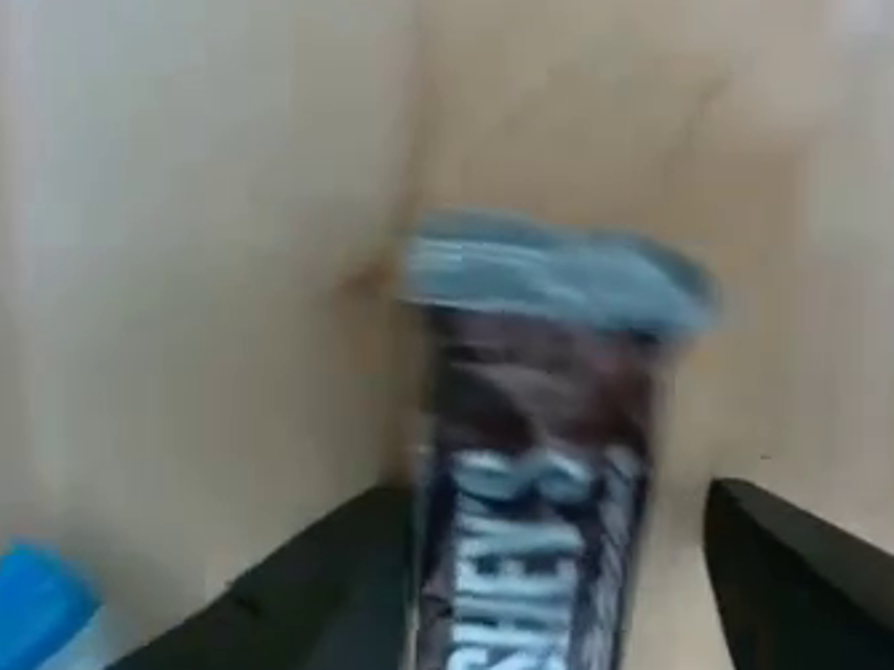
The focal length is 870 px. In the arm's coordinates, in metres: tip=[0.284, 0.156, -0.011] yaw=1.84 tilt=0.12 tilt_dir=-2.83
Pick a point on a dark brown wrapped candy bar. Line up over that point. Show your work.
Dark brown wrapped candy bar: pixel (532, 575)
Spot straight below the gripper: (583, 528)
Offset right in the picture ≈ -0.007 m
Offset up in the picture ≈ 0.004 m
Picture right, in the arm's axes = (cos(yaw), sin(yaw)) = (cos(1.84), sin(1.84)) = (-0.266, 0.964)
Picture up, in the arm's axes = (-sin(yaw), cos(yaw)) = (-0.964, -0.266)
Move = offset right · picture right + offset up · picture up = -0.007 · (-0.266, 0.964) + 0.004 · (-0.964, -0.266) = (-0.002, -0.008) m
Target = tip + move = (0.284, 0.156) + (-0.002, -0.008) = (0.282, 0.148) m
Distance to move = √((-0.002)² + (-0.008)²) = 0.008 m
Already lined up (within 0.02 m)? 0.008 < 0.02, so yes
